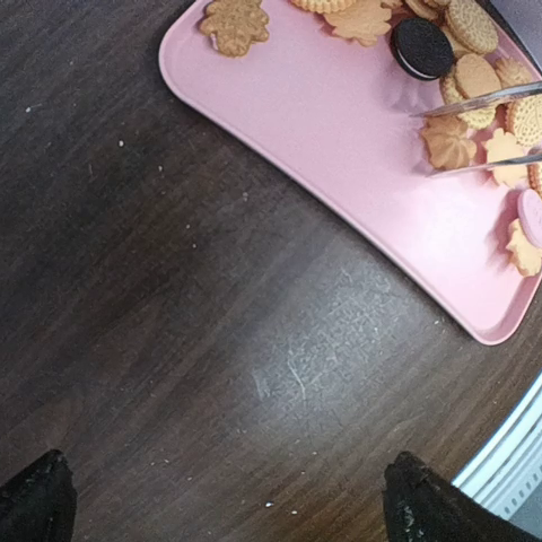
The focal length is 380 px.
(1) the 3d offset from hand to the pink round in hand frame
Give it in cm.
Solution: 22.6 cm right, 4.3 cm up, 15.4 cm forward
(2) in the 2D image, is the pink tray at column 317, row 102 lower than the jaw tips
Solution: No
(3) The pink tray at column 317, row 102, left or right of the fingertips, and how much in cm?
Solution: 5.2 cm right
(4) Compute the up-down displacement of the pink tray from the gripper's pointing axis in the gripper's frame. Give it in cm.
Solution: 10.0 cm up
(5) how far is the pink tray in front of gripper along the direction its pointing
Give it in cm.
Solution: Approx. 16.6 cm
